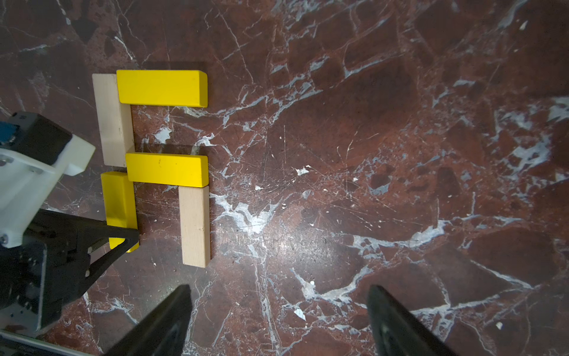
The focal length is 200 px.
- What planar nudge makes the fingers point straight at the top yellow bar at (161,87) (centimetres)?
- 11.6 centimetres to the left and 7.5 centimetres up should do it.
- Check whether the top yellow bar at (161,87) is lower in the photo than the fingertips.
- No.
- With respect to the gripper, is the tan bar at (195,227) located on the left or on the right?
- That's left.
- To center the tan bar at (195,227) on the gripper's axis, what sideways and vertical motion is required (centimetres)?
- The sideways and vertical offset from the gripper's axis to the tan bar at (195,227) is 9.4 centimetres to the left and 5.7 centimetres down.
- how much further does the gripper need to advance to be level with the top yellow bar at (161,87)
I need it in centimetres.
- The top yellow bar at (161,87): 14.8 centimetres.
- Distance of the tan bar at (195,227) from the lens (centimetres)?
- About 22.2 centimetres.
